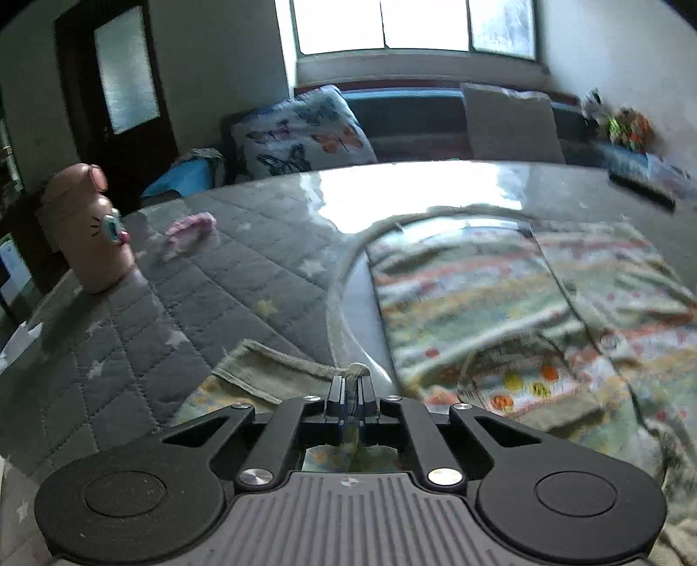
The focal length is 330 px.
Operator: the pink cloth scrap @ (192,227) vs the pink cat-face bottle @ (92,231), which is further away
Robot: pink cloth scrap
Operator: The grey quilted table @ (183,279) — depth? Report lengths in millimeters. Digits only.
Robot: 297
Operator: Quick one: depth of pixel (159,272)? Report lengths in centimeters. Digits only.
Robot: 31.4
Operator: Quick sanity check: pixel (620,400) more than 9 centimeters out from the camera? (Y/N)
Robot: Y
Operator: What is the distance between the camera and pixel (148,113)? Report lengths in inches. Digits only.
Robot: 67.2
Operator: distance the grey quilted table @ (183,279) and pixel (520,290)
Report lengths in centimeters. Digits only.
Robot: 31.4
